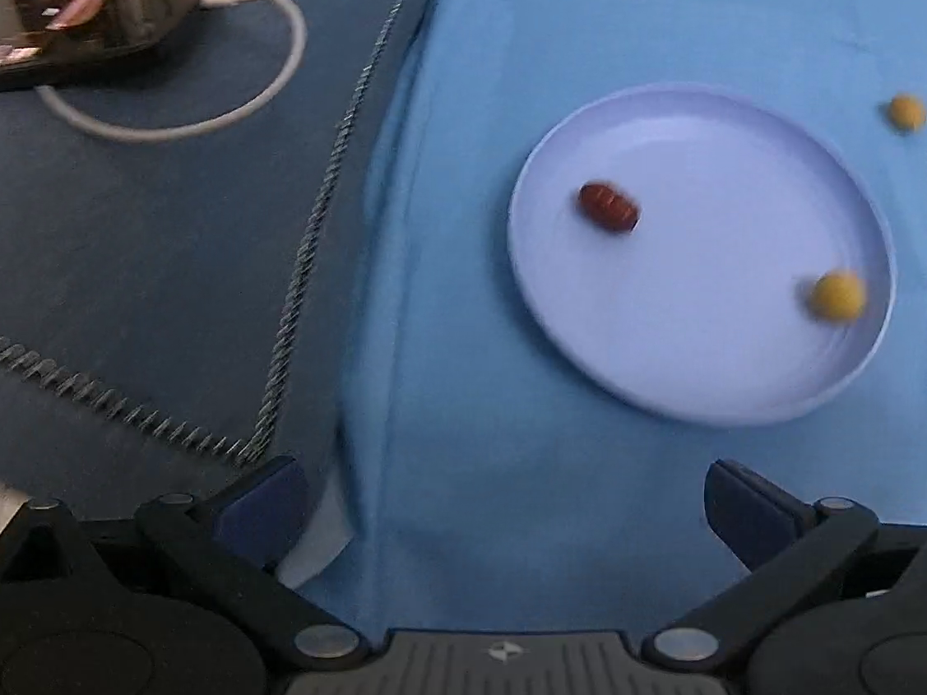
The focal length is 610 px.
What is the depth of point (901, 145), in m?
0.338
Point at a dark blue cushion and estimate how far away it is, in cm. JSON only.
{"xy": [159, 227], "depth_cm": 18.4}
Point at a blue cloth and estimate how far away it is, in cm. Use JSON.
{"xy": [611, 13], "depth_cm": 40.4}
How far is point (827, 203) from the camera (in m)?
0.306
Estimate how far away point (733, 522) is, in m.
0.120
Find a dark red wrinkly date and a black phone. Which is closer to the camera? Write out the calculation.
Dark red wrinkly date: pixel (609, 206), depth ≈ 29.9 cm
Black phone: pixel (85, 17), depth ≈ 18.0 cm
Compare the depths: 18.0 < 29.9
Closer: black phone
